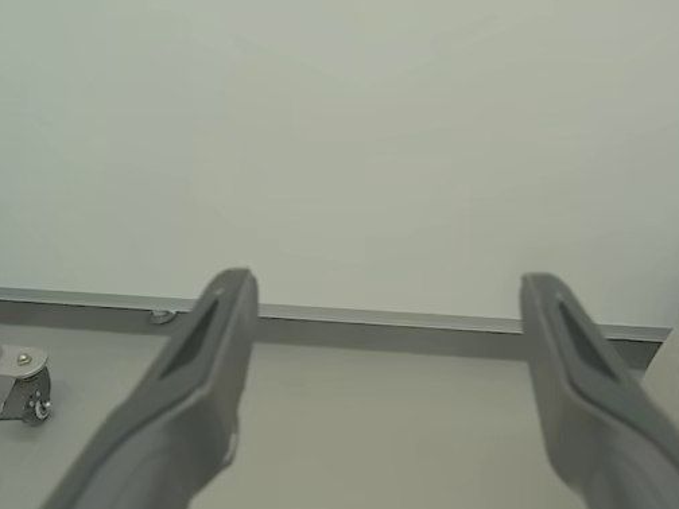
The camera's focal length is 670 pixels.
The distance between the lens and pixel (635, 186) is 64.6 centimeters.
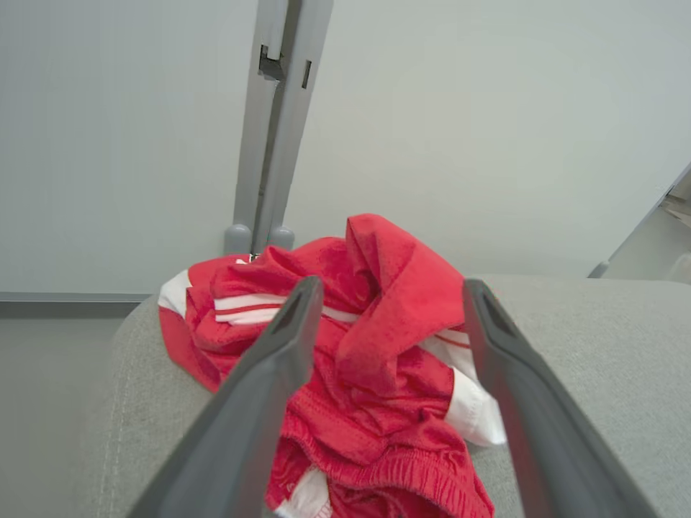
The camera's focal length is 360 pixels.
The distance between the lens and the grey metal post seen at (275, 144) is 54.3 centimeters.
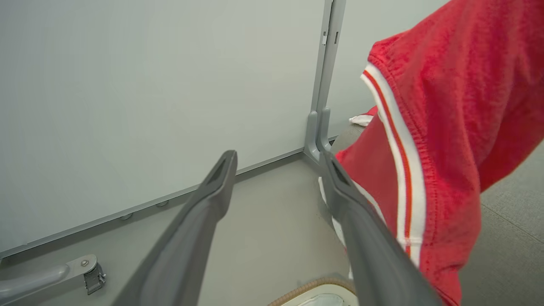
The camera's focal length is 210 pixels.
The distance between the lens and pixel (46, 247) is 56.9 centimeters.
